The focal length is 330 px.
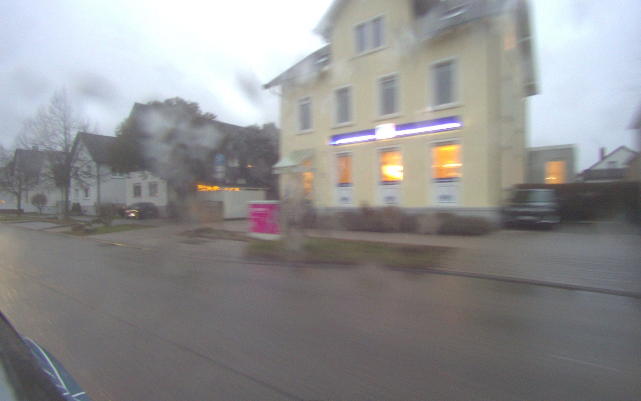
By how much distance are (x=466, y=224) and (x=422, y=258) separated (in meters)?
5.05

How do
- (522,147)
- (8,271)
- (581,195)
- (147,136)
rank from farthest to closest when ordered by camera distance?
(147,136), (522,147), (581,195), (8,271)

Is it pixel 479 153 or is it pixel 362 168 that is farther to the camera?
pixel 362 168

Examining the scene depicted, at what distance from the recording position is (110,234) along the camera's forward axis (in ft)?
59.2

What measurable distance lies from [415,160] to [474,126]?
2.84 m

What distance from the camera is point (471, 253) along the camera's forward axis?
853 centimetres

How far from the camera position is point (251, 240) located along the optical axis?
13.0 metres

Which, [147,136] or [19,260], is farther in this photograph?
[147,136]

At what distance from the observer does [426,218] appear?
1356cm

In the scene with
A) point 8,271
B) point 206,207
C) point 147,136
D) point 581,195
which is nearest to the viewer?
point 8,271

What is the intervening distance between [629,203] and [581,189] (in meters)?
1.74

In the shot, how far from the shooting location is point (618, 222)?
14.8 metres

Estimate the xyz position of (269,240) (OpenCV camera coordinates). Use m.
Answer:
(-1.72, 1.47, 12.40)

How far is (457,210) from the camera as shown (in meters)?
14.4

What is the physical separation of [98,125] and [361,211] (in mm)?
26967

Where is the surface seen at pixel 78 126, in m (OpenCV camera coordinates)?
(-19.89, -5.92, 27.91)

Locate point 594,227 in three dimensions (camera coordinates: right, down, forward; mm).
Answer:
(11395, 1124, 13609)

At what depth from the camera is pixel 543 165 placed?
21.7 m

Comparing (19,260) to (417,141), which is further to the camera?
(417,141)

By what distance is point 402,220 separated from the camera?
1399cm

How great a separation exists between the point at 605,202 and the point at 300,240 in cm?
1431

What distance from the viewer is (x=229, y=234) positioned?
50.4ft

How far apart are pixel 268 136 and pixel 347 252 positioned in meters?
21.6
